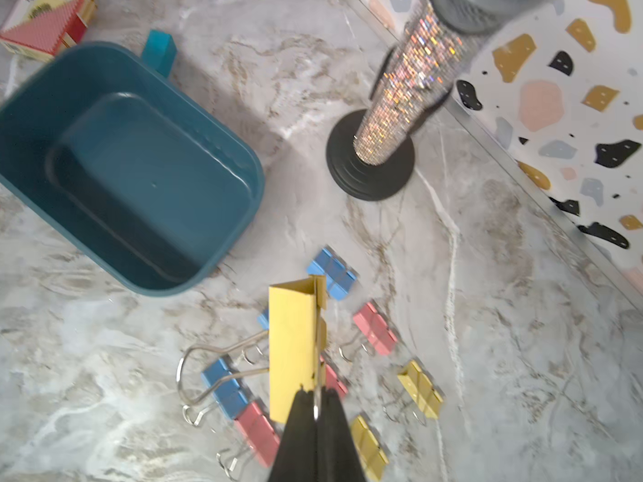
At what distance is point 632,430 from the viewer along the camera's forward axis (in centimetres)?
37.3

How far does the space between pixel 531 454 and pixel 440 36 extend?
0.419m

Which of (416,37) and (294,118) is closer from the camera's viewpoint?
(416,37)

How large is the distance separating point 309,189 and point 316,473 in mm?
323

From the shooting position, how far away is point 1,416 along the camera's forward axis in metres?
0.293

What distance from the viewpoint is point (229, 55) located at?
1.275 ft

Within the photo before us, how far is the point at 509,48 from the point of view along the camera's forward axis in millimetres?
354

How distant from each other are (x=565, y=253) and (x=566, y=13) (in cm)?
25.8

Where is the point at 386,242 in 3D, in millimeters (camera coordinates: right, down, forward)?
(78, 1, 373)

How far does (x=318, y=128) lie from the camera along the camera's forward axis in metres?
0.387

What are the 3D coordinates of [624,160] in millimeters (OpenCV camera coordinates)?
(338, -84, 343)

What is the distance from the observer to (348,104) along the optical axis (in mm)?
399

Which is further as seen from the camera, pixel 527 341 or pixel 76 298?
pixel 527 341

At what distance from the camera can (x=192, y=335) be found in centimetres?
32.7

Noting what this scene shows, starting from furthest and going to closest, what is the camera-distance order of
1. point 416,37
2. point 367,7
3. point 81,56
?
point 367,7
point 81,56
point 416,37

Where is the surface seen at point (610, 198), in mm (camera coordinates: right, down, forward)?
(355, -50, 378)

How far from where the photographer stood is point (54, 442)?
0.969ft

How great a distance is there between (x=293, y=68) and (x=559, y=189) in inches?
15.40

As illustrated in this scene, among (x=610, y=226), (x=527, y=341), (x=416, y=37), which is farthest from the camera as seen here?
(x=610, y=226)

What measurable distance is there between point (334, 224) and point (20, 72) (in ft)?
1.343

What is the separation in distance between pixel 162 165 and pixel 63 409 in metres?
0.250

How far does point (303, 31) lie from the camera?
1.342 ft

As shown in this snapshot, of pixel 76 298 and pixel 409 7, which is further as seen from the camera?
pixel 409 7
